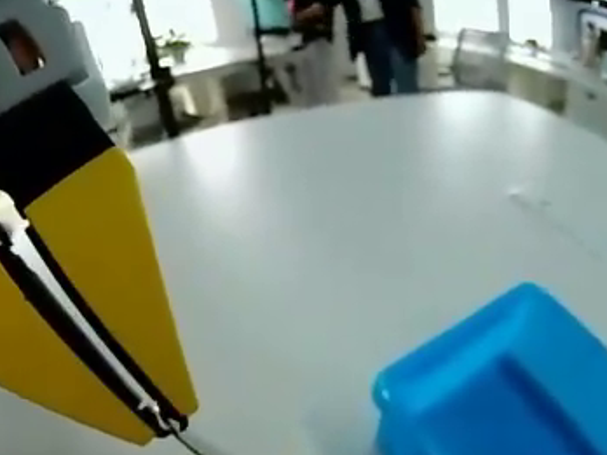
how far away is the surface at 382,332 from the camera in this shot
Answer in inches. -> 9 in
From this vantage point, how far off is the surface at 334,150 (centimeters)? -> 52 cm
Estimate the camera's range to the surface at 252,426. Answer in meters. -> 0.18 m
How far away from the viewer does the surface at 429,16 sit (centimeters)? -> 368 cm
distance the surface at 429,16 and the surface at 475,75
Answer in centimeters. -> 218 cm
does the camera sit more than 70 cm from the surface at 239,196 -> No
